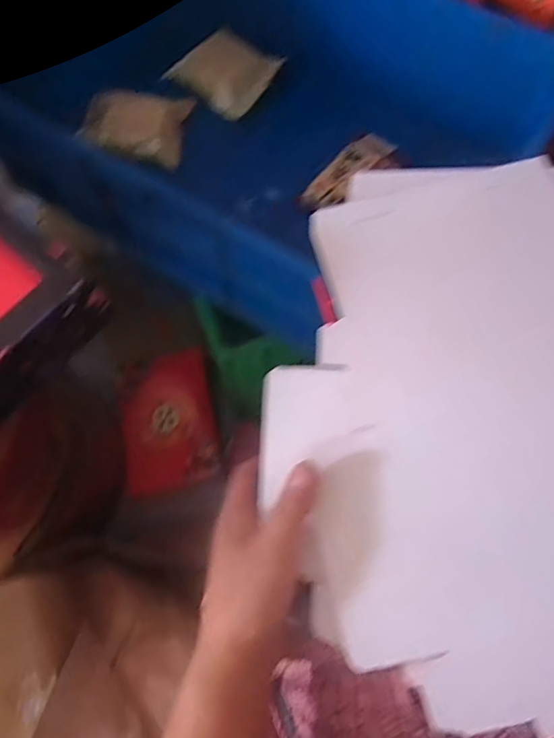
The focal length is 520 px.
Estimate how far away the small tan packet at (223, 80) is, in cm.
62.6
